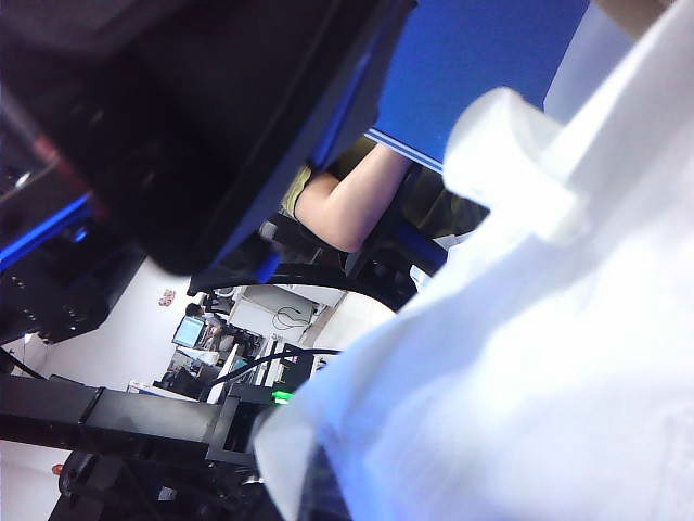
which one is more distant pixel (121, 149) or pixel (622, 53) That's pixel (622, 53).
pixel (181, 170) further from lens than pixel (312, 24) Yes.
I want to know how far pixel (565, 98) is from the camera. 33.3 centimeters.
What is the depth value of pixel (52, 84)? I'd say 9.4 centimeters.
In three-dimensional space, how far apart are pixel (121, 149) and pixel (312, 24)? Close to 5.1 centimeters.
Estimate how far from the lens pixel (221, 143) is. 9.6 centimeters.
